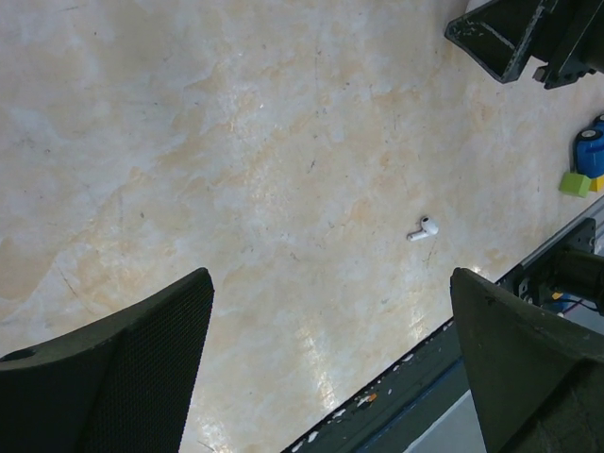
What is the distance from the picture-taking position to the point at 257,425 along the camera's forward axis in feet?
1.101

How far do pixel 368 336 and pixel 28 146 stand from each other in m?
0.298

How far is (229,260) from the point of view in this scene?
0.938 feet

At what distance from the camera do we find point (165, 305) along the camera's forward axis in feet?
0.363

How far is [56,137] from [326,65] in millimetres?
173

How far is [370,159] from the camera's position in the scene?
328 mm

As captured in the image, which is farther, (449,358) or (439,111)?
(449,358)

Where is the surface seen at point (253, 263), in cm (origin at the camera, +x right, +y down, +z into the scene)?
(-3.4, 2.7, 29.6)

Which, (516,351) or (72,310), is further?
(72,310)

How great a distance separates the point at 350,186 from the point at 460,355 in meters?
0.279

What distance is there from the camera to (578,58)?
269 mm

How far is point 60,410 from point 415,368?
416mm

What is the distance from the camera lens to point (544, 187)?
1.601 feet

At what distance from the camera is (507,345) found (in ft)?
0.321

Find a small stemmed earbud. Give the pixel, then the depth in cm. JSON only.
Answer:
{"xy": [423, 227], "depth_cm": 37.6}

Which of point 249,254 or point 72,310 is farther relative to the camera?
point 249,254

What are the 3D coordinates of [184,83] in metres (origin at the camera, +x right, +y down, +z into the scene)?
(-0.068, -0.083, 0.242)

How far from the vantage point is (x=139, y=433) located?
0.095 meters
